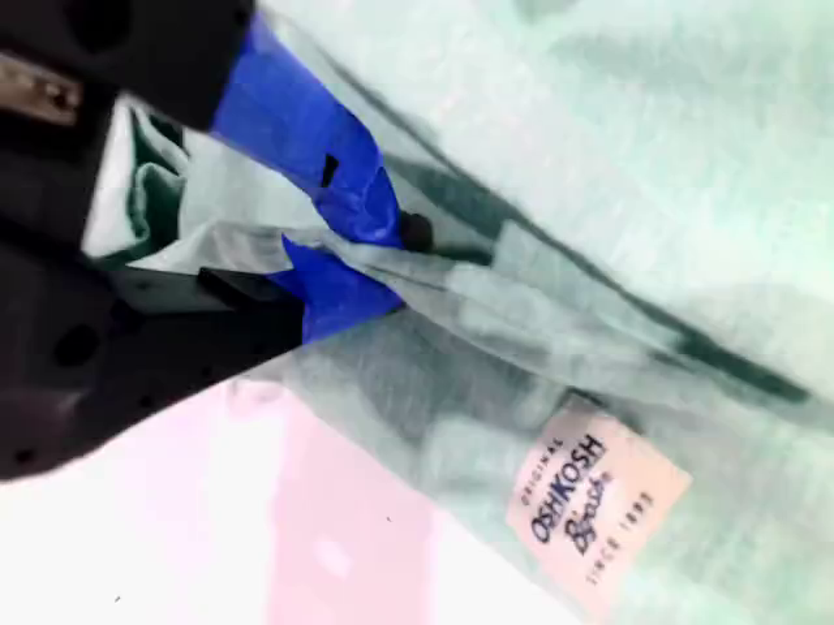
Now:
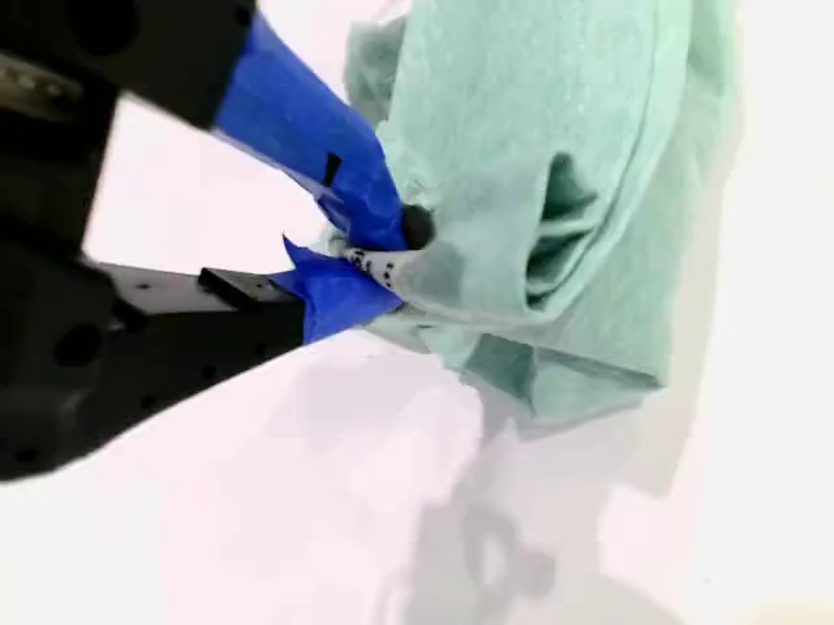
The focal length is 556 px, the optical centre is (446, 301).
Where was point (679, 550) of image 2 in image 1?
[386, 507]
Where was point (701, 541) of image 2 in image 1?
[405, 501]
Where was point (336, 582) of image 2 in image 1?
[114, 498]
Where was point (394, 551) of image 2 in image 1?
[158, 477]
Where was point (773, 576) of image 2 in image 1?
[457, 542]
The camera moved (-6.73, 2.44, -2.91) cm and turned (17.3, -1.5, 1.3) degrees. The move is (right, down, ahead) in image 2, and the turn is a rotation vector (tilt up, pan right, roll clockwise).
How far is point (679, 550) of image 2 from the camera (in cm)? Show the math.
In image 1: (386, 507)
Lens distortion: too large to triangulate
Depth ≈ 14.3 cm
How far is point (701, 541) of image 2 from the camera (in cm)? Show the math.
In image 1: (405, 501)
Lens distortion: too large to triangulate
Depth ≈ 14.1 cm
